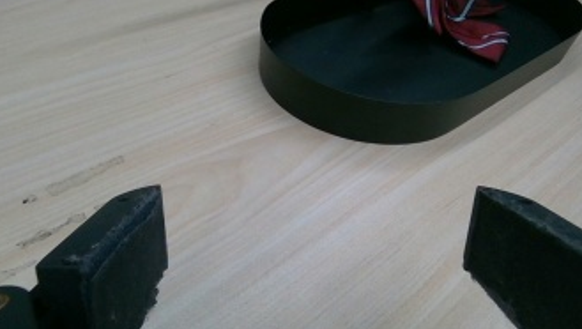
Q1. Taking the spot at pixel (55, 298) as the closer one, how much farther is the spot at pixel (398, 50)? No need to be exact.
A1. 9 in

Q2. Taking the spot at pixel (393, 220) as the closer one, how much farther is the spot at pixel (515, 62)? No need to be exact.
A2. 5 in

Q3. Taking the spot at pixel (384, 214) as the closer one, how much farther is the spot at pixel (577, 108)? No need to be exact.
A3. 3 in

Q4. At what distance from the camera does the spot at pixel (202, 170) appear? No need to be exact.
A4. 8 in

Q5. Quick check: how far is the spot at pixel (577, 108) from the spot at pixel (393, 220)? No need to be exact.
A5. 7 in

